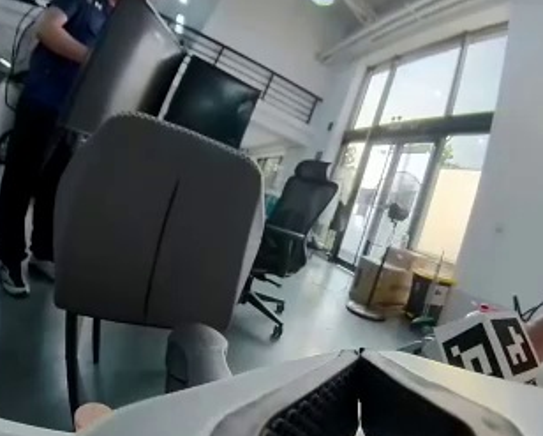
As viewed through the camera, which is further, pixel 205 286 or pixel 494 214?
pixel 494 214

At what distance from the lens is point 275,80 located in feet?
19.824

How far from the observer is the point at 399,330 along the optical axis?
2.053m

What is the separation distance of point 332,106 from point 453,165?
3.490m

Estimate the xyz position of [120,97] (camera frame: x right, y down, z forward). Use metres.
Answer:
(-0.494, -0.371, 0.806)

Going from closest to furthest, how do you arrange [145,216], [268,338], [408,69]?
[145,216] < [268,338] < [408,69]

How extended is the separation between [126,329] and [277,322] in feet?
2.673

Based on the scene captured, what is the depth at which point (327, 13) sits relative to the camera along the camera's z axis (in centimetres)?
559.3

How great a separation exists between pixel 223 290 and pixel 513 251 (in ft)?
8.615

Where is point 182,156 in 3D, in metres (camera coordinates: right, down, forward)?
(-0.157, -0.106, 0.469)

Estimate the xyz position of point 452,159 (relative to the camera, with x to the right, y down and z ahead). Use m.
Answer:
(2.355, -0.803, 2.951)

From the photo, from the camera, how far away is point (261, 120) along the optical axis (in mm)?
6072

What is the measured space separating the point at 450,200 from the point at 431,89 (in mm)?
2097

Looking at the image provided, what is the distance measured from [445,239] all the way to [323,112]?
434.4 cm

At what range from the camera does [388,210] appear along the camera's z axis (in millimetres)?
2407

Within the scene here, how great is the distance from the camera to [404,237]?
10.859 feet

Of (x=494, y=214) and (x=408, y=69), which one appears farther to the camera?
(x=408, y=69)

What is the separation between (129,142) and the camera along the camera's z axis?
1.420 ft

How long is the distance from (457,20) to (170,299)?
5.127 meters

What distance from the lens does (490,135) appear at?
225.1 cm

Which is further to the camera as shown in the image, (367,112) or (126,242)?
(367,112)

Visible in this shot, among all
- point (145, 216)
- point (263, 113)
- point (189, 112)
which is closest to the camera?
point (145, 216)

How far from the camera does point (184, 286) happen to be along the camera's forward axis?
0.557 metres
